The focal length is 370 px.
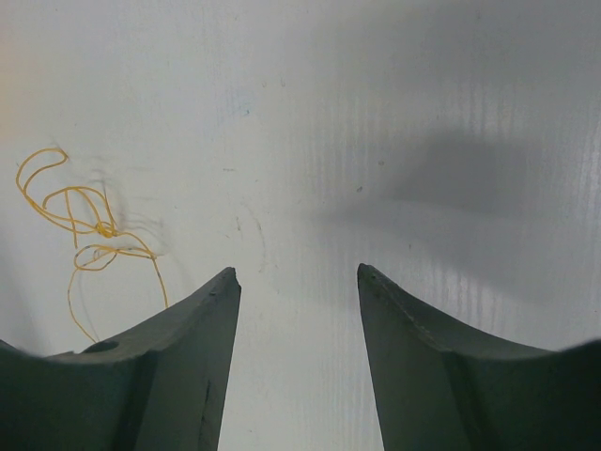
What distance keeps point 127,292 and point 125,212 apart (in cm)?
7.6

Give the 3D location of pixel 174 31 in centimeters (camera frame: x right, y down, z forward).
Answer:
(-7.6, -11.9, 21.7)

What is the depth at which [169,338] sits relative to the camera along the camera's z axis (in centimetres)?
7.9

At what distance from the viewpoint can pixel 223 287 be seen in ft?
0.389

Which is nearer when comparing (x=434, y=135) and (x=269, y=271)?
(x=434, y=135)

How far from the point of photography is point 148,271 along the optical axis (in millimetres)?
295

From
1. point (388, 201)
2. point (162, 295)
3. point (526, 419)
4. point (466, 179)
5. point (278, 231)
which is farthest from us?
point (162, 295)

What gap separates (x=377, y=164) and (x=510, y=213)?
2.31 inches

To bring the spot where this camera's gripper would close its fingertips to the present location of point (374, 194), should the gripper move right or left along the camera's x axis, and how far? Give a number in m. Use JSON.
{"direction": "right", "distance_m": 0.036}

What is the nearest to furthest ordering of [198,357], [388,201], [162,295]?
[198,357], [388,201], [162,295]

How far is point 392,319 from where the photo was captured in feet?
0.311

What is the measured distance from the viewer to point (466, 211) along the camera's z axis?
0.153 meters

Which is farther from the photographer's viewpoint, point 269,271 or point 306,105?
point 269,271

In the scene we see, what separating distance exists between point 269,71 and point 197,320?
143mm

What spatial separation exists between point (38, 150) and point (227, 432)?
0.310 meters

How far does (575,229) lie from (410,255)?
0.208ft

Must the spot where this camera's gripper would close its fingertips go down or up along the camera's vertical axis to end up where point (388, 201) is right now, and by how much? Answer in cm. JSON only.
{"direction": "up", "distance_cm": 3.1}

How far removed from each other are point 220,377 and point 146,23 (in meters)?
0.221

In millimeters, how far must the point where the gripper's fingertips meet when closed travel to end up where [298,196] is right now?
61

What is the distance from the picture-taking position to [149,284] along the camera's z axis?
299 mm

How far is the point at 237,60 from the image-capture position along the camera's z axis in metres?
0.198

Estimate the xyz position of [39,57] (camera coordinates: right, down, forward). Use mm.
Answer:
(-219, -145, 304)

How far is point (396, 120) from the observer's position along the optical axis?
0.160 metres

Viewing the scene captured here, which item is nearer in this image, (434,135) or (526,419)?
(526,419)

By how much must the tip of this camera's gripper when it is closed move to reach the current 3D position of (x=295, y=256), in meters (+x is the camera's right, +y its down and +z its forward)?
(-0.002, -0.003, 0.060)

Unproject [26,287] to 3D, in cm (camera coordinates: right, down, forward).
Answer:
(-34.4, 7.1, 45.4)

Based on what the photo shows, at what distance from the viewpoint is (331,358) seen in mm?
213
